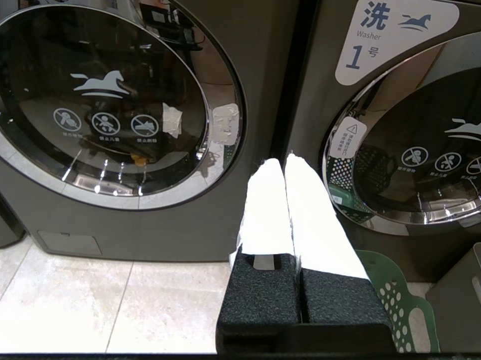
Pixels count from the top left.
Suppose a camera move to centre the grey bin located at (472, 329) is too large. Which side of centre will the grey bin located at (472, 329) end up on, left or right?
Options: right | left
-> left
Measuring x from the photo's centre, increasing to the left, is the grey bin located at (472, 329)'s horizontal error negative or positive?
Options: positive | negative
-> negative
